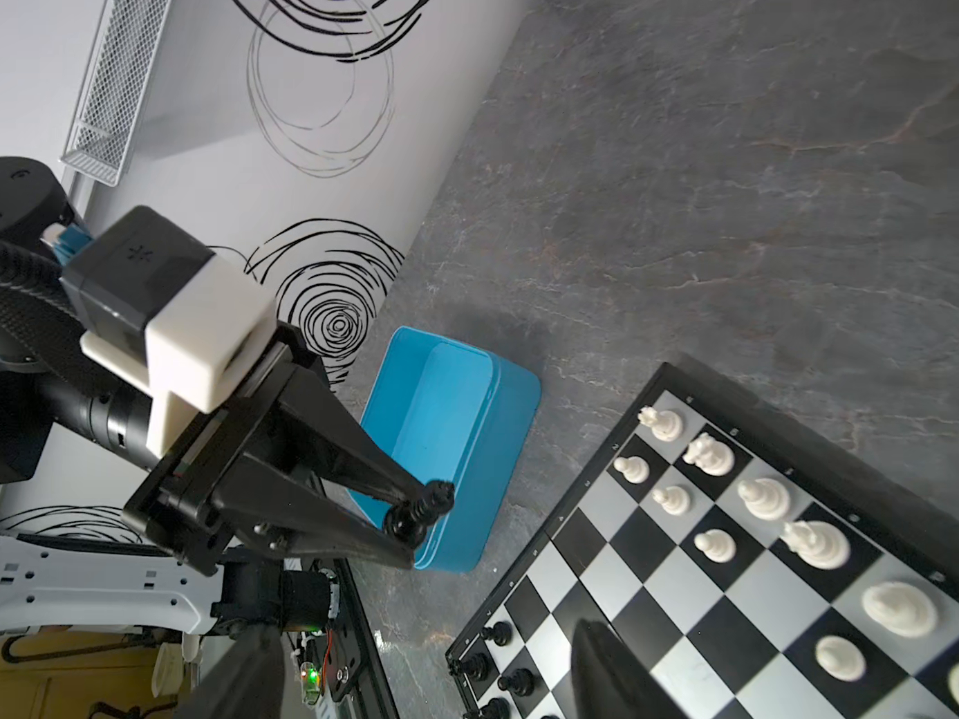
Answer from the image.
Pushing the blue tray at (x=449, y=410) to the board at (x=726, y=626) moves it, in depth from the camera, closer
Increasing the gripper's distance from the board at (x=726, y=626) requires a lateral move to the left.
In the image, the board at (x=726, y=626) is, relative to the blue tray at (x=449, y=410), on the right.
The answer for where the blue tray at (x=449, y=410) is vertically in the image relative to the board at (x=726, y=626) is up.
